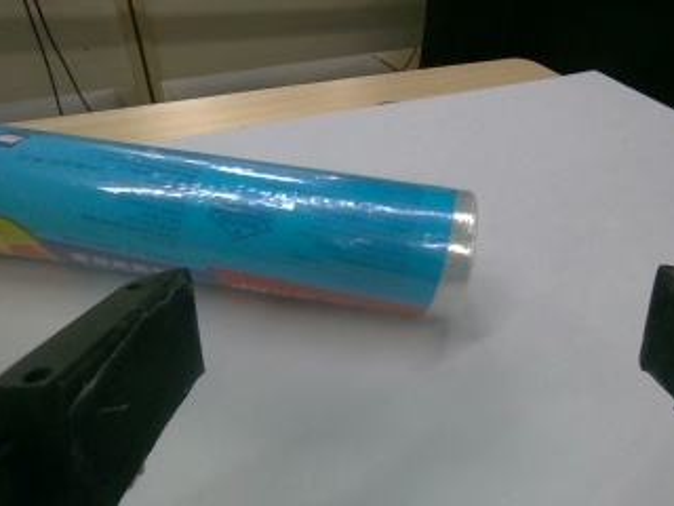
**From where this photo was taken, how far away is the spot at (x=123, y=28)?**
1262 mm, roughly.

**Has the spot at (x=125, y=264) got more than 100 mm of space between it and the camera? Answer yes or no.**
yes

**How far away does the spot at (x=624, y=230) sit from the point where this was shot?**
Estimated at 285 mm.

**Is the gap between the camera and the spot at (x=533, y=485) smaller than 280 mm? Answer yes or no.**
yes

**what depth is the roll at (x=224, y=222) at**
It's 192 mm away.

